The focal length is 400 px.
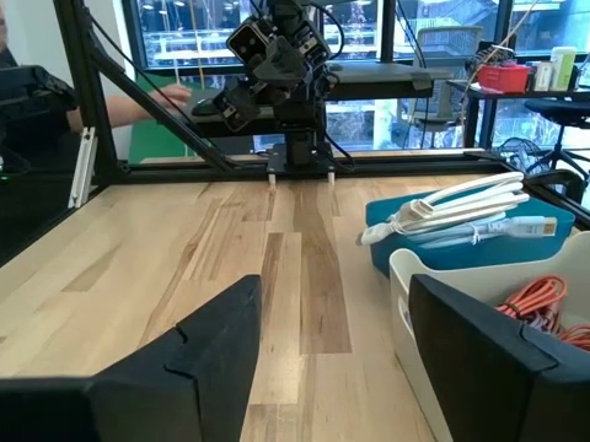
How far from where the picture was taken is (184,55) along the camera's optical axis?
10.909 ft

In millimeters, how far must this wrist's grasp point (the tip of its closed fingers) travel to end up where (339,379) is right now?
216

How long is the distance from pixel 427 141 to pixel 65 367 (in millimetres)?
2828

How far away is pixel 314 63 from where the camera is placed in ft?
1.712

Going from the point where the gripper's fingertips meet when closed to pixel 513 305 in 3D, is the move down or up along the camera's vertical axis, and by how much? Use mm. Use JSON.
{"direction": "down", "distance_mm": 46}

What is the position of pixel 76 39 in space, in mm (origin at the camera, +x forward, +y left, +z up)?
(639, 347, 289)

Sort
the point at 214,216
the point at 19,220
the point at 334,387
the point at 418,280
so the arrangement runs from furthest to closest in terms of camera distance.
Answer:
the point at 19,220, the point at 214,216, the point at 334,387, the point at 418,280

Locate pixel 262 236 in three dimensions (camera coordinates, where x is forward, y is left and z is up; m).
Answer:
(0.524, 0.042, -0.020)

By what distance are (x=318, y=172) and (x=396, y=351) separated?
0.437 metres

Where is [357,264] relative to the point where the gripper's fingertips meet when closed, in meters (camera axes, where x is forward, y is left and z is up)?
(0.339, -0.057, -0.030)

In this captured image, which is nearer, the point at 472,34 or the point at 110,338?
the point at 110,338

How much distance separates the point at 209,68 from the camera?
10.941 feet

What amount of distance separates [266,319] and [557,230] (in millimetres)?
275

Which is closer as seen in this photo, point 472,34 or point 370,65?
point 370,65

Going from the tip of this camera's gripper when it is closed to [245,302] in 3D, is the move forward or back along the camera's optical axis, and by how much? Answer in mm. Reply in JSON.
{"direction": "back", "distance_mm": 22}

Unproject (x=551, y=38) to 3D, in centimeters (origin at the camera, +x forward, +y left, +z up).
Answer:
(320.1, -210.8, 150.2)

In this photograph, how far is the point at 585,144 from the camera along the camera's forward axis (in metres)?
3.367

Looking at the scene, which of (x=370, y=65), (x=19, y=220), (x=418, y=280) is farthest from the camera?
(x=370, y=65)

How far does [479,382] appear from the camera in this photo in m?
0.071

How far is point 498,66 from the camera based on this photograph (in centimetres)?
207.2

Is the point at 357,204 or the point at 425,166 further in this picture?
the point at 425,166

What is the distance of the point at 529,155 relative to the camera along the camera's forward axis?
3146mm

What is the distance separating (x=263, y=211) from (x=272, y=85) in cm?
18.2

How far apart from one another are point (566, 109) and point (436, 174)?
8.665ft

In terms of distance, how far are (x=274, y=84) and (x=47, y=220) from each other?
0.398m

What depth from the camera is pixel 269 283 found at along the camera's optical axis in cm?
42.2

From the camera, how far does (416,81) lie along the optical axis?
1.016 metres
